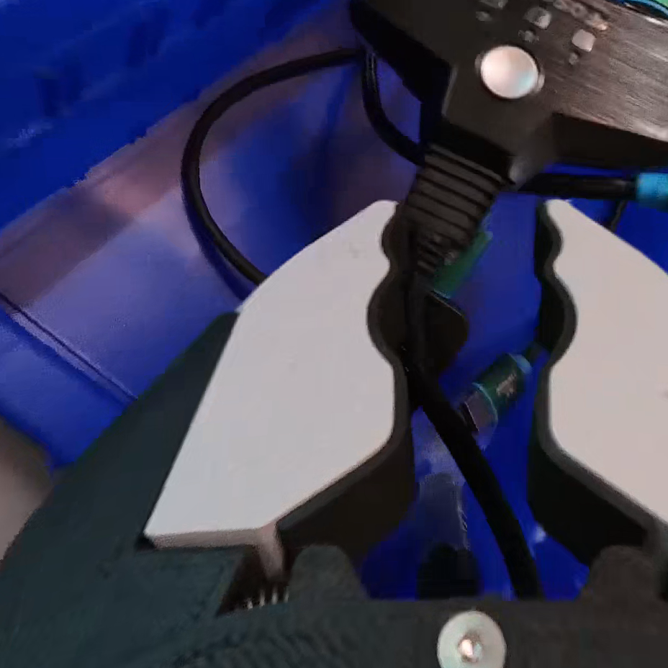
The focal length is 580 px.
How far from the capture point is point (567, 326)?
8.7 centimetres

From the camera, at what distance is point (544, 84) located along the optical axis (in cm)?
13.1

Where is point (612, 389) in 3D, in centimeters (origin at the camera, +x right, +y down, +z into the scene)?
(3.8, 0.8, 7.5)

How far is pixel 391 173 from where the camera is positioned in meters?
0.244

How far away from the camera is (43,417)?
154mm

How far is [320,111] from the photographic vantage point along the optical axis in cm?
23.3

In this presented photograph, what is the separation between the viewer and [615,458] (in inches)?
2.66

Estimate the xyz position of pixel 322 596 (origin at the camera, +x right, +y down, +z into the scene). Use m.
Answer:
(0.000, 0.025, 0.063)

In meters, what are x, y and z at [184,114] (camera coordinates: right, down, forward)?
(-0.051, -0.080, 0.215)

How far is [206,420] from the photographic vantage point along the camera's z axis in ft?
0.274

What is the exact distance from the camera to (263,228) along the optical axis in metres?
0.225

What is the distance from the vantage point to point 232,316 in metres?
0.100
